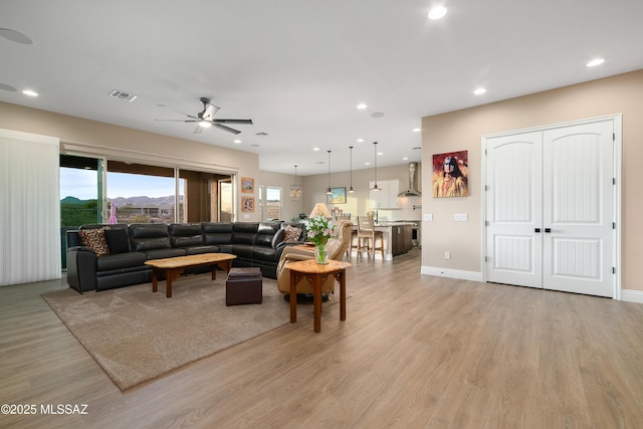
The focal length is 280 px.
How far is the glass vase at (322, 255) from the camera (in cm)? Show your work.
Opposite edges: (321, 244), (321, 264)
Physical size ≈ 22.2 cm
Apparent size = 264 − 244 = 20 px
Depth = focal length × physical size / apparent size = 280 × 22.2 / 20 = 310.8 cm
